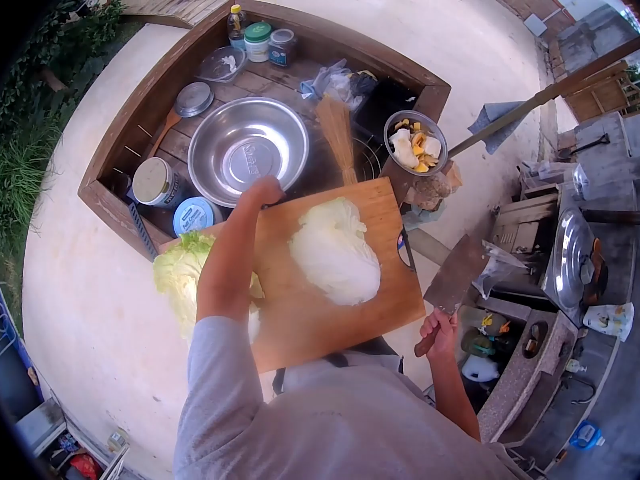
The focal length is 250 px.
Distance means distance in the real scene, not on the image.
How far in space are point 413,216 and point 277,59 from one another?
968 millimetres

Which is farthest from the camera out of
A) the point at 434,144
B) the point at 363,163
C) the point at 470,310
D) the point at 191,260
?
the point at 470,310

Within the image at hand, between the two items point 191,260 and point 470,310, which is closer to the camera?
point 191,260

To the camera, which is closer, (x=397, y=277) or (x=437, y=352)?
(x=437, y=352)

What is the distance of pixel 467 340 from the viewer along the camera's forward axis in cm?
161.4

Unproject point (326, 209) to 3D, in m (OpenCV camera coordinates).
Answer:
(0.013, -0.065, 0.515)

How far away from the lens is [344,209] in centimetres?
51.0

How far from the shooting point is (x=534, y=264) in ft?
3.267

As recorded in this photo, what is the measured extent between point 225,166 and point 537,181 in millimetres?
2185

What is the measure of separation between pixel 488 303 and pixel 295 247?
5.459 ft

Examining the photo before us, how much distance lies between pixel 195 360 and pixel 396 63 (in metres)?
0.905

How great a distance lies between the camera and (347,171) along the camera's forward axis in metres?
0.681

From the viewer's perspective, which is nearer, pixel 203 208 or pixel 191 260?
pixel 191 260

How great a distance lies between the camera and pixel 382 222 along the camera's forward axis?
22.30 inches

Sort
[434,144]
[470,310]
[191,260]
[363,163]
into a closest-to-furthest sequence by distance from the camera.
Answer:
[191,260] < [434,144] < [363,163] < [470,310]

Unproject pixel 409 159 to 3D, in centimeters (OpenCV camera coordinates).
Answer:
(21.6, -20.0, 55.5)

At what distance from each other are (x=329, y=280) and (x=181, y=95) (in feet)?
2.991

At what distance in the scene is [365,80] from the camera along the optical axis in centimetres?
67.6

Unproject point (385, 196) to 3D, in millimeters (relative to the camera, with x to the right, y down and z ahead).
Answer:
(157, -106, 572)

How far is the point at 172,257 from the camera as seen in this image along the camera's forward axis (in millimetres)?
422

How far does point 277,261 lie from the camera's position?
0.542 m

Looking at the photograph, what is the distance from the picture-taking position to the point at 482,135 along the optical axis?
727 mm

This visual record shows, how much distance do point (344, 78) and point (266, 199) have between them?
0.539 metres
